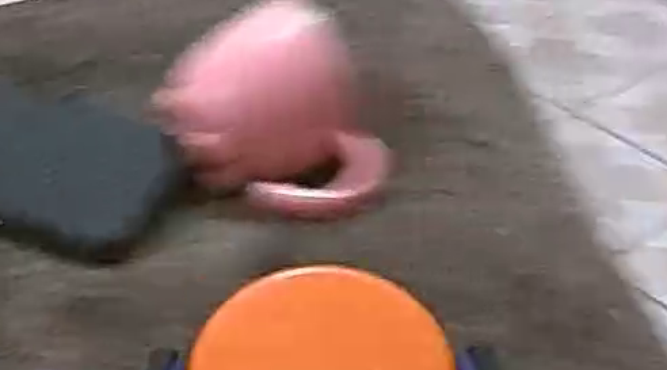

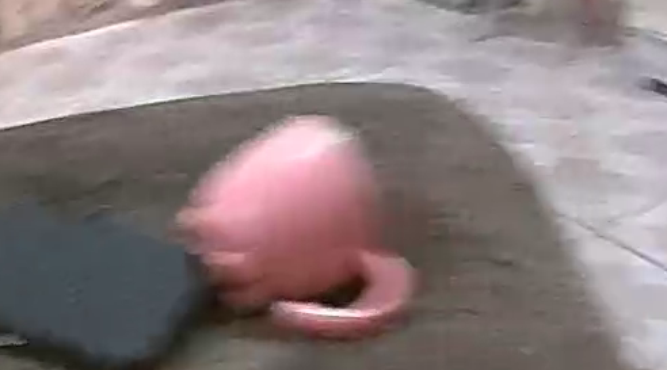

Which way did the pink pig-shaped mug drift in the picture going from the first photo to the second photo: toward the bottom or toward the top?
toward the bottom
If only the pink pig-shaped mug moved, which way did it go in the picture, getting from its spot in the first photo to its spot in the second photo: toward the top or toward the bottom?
toward the bottom
